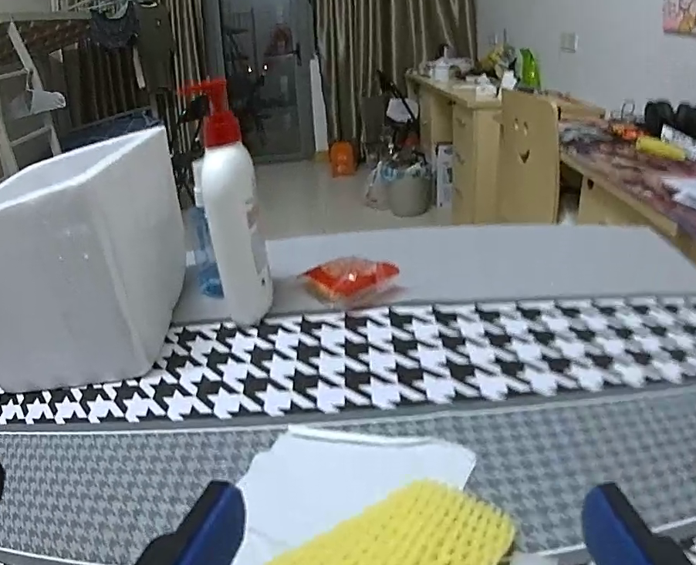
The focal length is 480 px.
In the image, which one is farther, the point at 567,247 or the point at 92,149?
the point at 567,247

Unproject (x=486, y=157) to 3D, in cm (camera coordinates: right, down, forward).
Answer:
(51.3, -49.2, 172.1)

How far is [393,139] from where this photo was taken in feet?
10.147

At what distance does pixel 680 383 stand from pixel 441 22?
3696 millimetres

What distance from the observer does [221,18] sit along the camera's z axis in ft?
11.099

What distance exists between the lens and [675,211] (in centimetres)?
58.6

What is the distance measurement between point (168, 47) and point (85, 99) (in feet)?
2.974

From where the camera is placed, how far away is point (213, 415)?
300 millimetres

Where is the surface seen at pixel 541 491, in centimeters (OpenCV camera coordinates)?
(10.2, 11.0, 21.9)

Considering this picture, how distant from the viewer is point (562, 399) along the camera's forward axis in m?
0.278

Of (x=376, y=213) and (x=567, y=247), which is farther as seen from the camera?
(x=376, y=213)

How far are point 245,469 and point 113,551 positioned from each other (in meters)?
0.095

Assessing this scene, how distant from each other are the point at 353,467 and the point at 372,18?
3716 mm

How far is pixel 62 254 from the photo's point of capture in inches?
11.27

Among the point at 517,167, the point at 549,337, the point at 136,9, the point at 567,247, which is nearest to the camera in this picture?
the point at 549,337

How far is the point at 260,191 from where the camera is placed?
3.291 metres

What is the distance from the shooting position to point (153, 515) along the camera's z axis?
229mm
